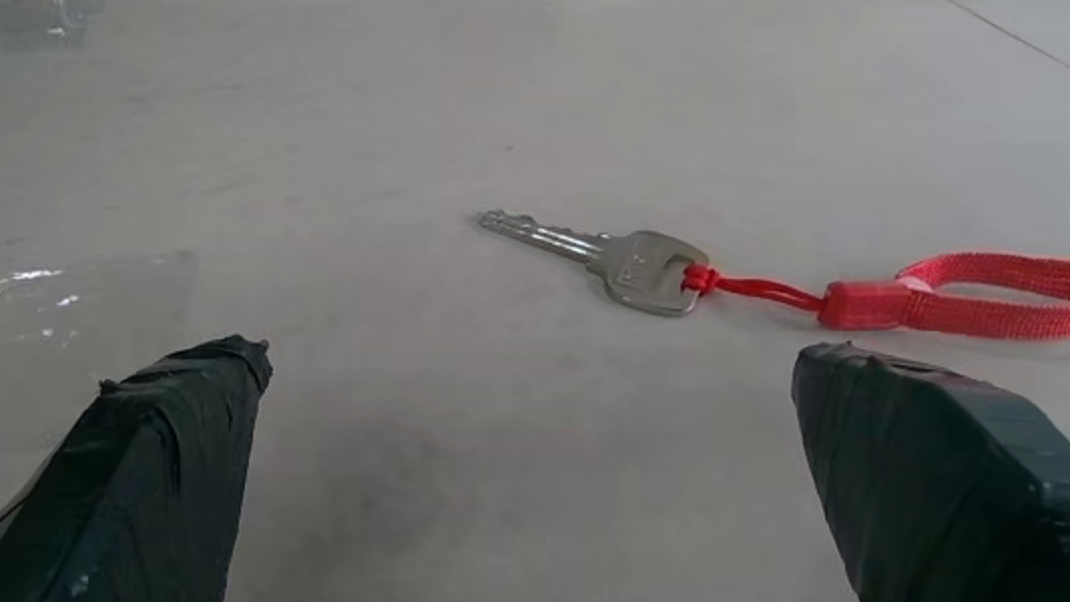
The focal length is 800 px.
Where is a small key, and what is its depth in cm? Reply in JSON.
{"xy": [639, 267], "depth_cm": 17.5}
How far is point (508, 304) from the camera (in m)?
0.166
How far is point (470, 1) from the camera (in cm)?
28.0
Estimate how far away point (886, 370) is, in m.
0.083
